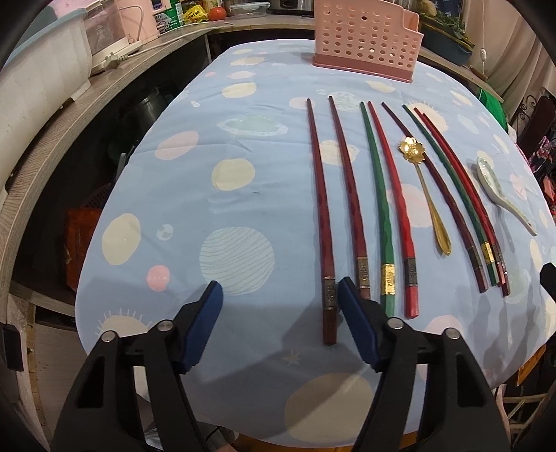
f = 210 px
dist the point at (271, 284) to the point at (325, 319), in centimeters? 3.8 centimeters
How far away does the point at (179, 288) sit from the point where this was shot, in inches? 4.8 inches
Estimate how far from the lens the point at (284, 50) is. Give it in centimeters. 33.5 centimeters
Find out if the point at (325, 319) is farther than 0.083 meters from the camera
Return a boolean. True
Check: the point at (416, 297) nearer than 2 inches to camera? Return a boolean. False
